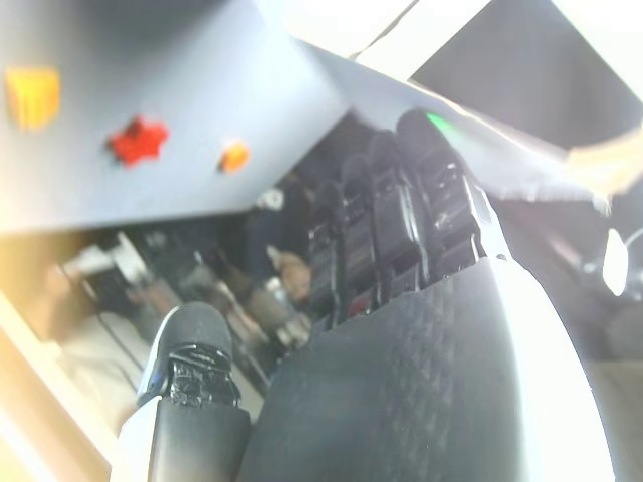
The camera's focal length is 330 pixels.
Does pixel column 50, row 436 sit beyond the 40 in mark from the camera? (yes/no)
no
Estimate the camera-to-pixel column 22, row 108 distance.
about 9.3 in
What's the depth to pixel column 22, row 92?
about 9.0 in
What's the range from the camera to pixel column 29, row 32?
about 8.4 in
